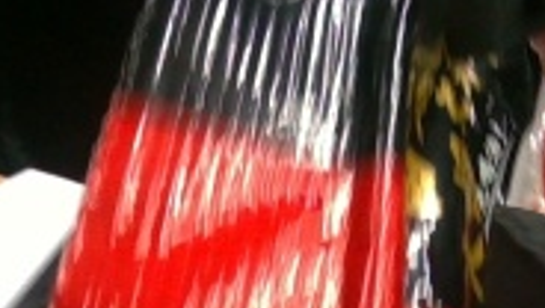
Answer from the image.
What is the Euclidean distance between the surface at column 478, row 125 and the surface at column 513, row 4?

3.2 centimeters

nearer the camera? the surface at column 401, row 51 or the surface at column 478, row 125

the surface at column 401, row 51

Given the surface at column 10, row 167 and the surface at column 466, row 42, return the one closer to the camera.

the surface at column 466, row 42

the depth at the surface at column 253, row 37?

10.2 centimeters

